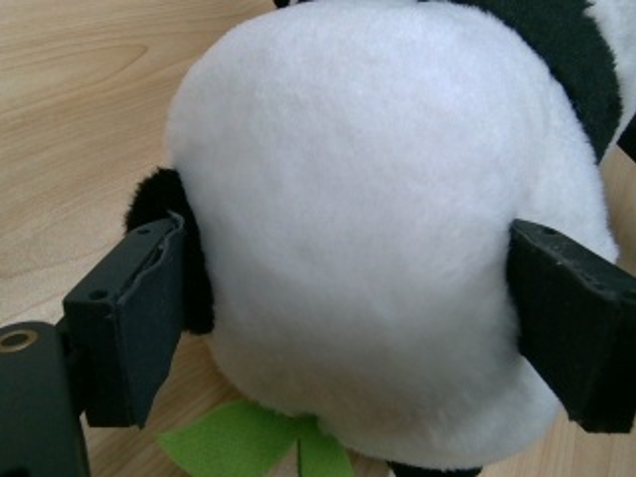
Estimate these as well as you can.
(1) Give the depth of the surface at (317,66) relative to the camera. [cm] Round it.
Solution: 10 cm
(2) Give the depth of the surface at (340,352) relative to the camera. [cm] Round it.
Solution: 10 cm
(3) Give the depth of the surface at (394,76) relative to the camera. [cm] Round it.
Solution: 9 cm
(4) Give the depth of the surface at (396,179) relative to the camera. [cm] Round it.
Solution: 9 cm
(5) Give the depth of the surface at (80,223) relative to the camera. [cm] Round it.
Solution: 14 cm
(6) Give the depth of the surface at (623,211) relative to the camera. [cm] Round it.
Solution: 38 cm
